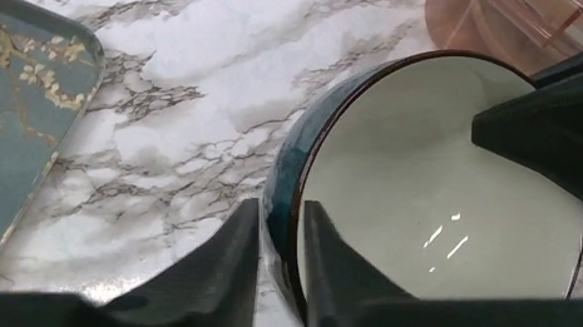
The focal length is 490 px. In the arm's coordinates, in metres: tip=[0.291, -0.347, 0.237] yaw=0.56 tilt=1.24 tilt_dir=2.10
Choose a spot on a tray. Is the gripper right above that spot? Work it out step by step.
Tray: at (0, 74)
Spot straight below the gripper: (281, 214)
Offset right in the image ≈ -0.212 m
Offset up in the image ≈ 0.159 m
Image right, in the arm's axes = (cos(yaw), sin(yaw)) = (cos(0.56), sin(0.56)) = (0.847, 0.531)
Image up, in the arm's axes = (-sin(yaw), cos(yaw)) = (-0.531, 0.847)
Move = offset right × image right + offset up × image up = -0.212 × (0.847, 0.531) + 0.159 × (-0.531, 0.847) = (-0.264, 0.022) m
Target = tip + move = (0.291, -0.347) + (-0.264, 0.022) = (0.027, -0.325) m
Length of the move = √((-0.264)² + 0.022²) = 0.265 m
Lined up (within 0.02 m)? 0.265 ≥ 0.02, so no
